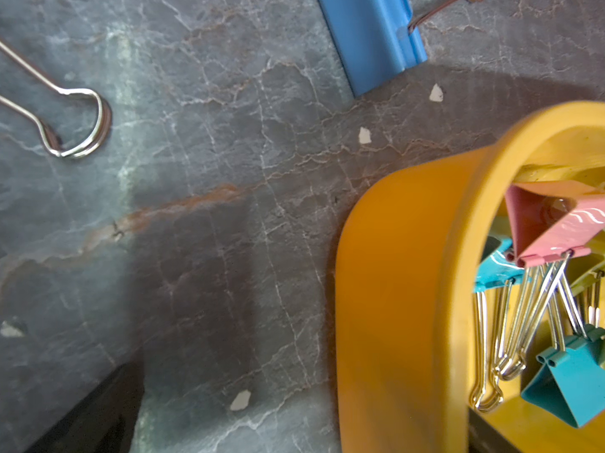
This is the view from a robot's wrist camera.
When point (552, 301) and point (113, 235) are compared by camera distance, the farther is point (552, 301).
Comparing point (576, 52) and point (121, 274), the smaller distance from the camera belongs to point (121, 274).
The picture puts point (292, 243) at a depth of 11.8 cm.
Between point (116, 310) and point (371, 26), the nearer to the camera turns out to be point (116, 310).
